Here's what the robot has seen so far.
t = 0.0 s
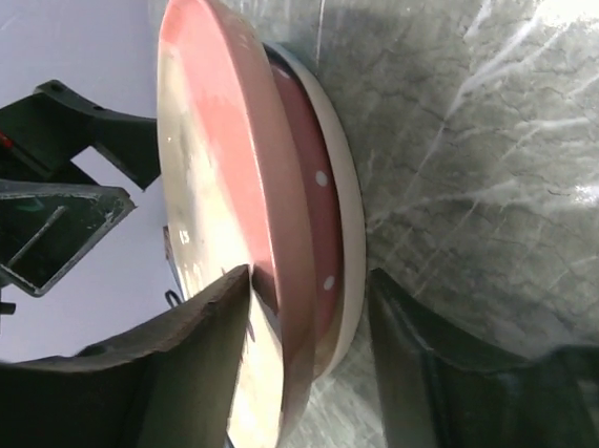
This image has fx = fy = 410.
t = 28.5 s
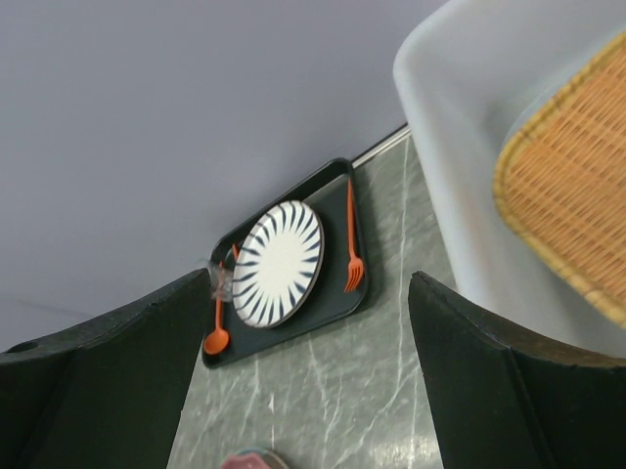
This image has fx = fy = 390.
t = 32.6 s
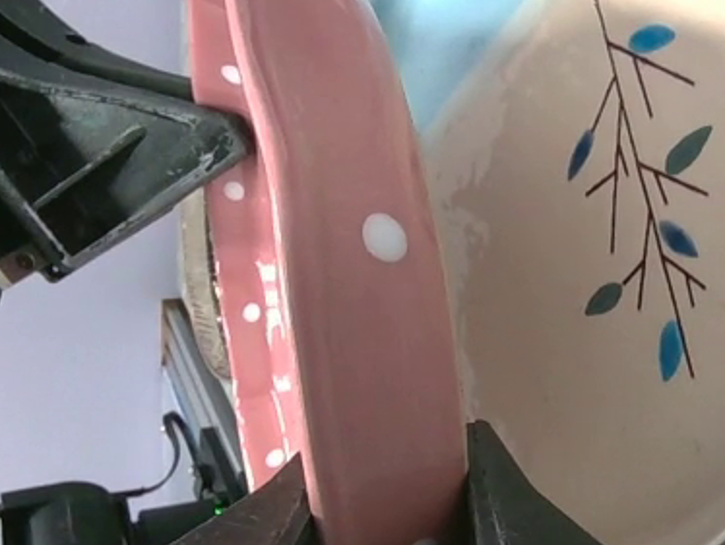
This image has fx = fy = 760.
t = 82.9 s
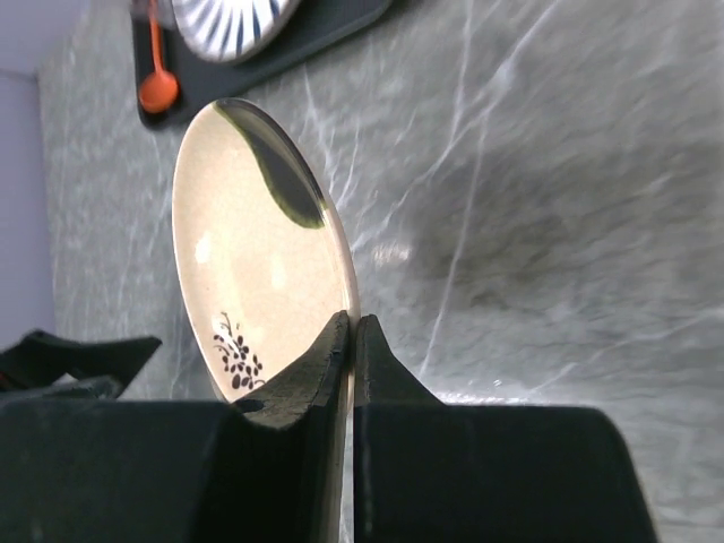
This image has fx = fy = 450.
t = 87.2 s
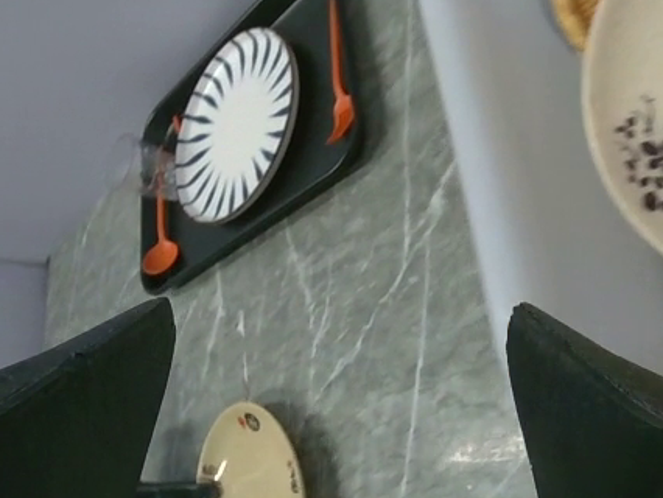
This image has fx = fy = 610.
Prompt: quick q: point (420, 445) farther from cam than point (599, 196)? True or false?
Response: true

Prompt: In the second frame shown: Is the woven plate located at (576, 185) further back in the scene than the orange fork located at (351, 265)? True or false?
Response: false

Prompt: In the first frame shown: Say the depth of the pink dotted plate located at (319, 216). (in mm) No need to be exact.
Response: 164 millimeters

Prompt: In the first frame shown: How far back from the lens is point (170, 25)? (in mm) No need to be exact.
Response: 198 millimeters

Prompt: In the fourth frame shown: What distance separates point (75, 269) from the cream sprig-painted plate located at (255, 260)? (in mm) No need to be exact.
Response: 569 millimeters

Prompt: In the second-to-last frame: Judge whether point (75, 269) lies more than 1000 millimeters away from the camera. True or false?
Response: false

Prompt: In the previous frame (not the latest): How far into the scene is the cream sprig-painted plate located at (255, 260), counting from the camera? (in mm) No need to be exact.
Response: 211 millimeters

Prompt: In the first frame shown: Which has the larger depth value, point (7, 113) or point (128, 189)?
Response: point (128, 189)

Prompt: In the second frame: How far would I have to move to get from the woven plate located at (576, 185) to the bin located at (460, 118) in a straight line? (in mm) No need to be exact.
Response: 154 millimeters

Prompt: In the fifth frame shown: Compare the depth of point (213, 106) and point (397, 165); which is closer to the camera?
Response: point (397, 165)

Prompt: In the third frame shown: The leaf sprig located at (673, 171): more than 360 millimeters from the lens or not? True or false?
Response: false

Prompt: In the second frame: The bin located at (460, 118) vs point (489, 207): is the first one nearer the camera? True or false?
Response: false

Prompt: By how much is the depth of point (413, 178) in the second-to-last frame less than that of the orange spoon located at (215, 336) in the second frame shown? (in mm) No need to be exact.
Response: 332 millimeters

